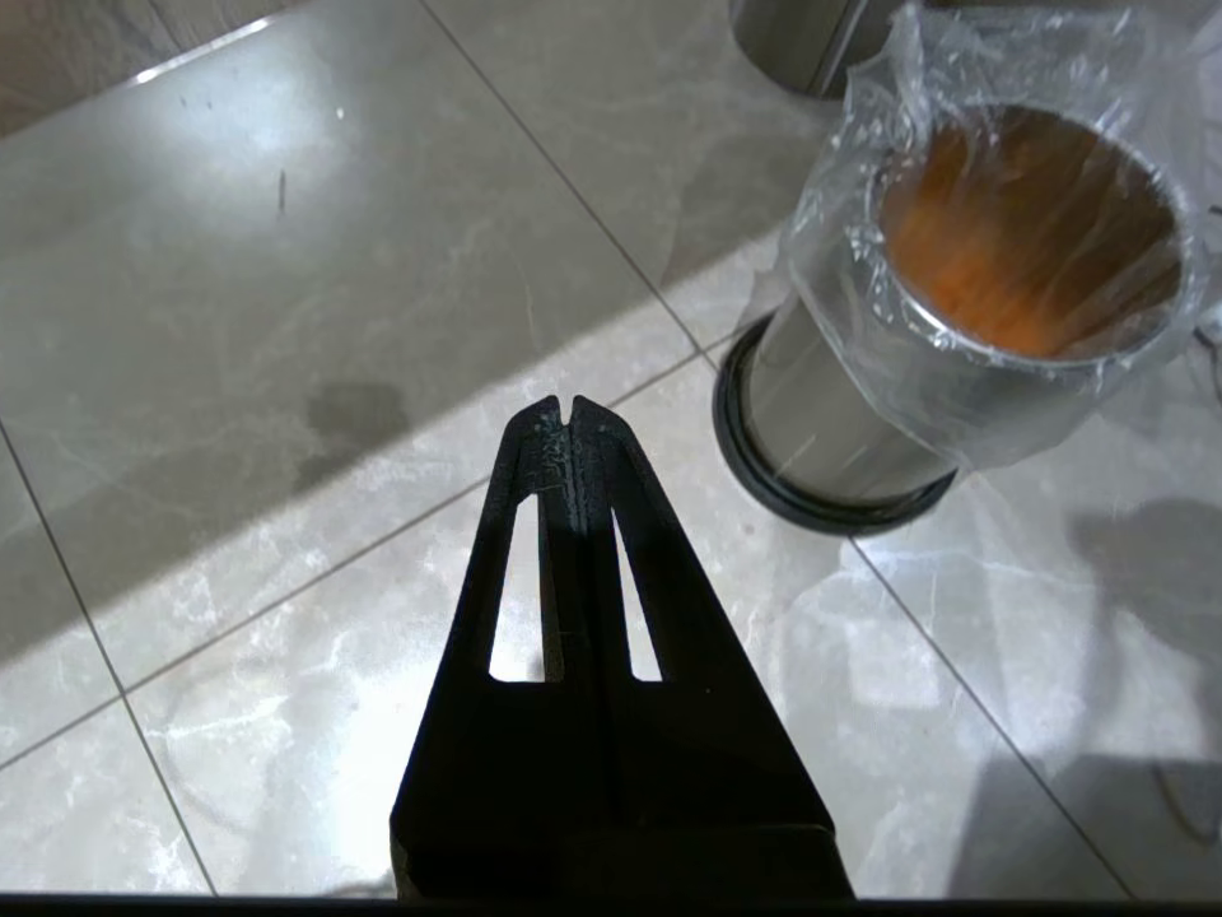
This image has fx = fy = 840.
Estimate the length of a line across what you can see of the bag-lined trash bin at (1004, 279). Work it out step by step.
True span ~ 23.0 cm
Endpoints: (804, 193), (1174, 353)
Apparent span = sqrt((1174 - 804)**2 + (353 - 193)**2) = 403 px
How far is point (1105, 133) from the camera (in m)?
0.52
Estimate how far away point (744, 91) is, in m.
0.94
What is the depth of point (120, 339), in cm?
81.8
